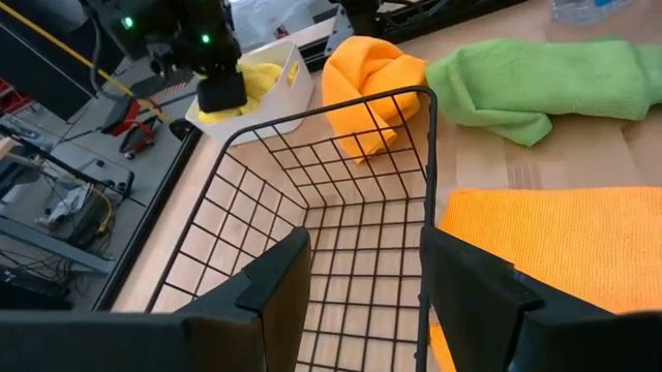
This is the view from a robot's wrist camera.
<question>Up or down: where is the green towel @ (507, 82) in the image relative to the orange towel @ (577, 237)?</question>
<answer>up</answer>
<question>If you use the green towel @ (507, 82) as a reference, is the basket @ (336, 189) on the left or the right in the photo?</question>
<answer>left</answer>
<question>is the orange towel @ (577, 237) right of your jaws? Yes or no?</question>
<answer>Yes.</answer>
